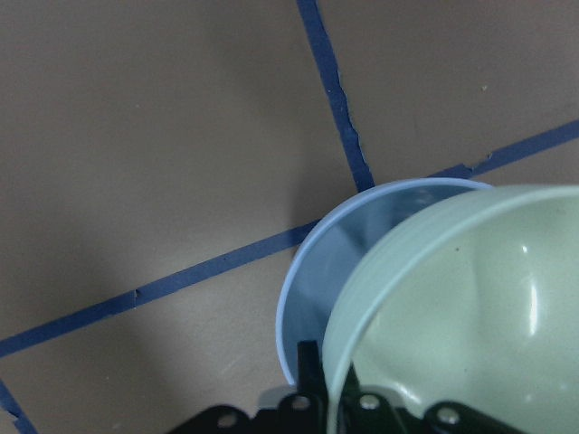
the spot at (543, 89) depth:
223 millimeters
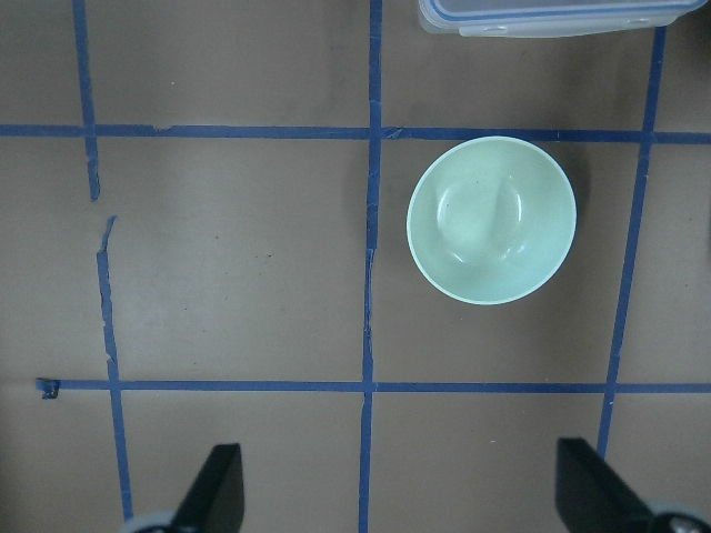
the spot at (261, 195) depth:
459 millimeters
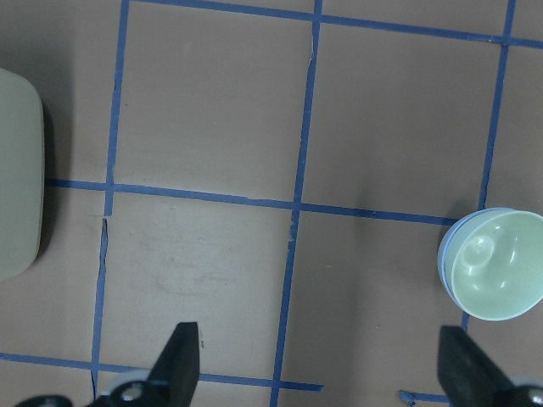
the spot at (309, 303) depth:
521 millimeters
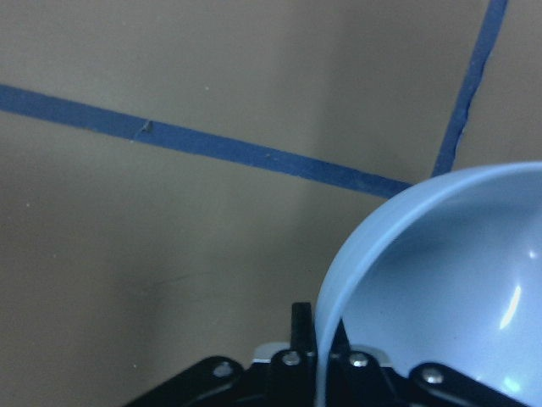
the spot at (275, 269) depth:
204 millimeters
